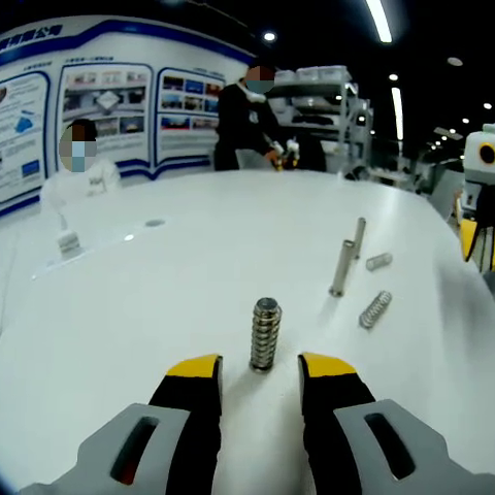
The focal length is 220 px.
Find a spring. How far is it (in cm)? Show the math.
Position in the image: (266, 332)
Edge pixels: (251, 333), (278, 335)
Size in pixels = √((278 - 251)² + (335 - 333)²) = 27 px
Actual size ≈ 1.5 cm
Depth = focal length · actual size / size in pixels = 220 · 1.5 / 27 = 12.2 cm
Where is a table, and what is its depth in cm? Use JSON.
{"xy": [231, 249], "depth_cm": 30.0}
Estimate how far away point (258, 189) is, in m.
0.725
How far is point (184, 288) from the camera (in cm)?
21.4
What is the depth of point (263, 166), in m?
1.452
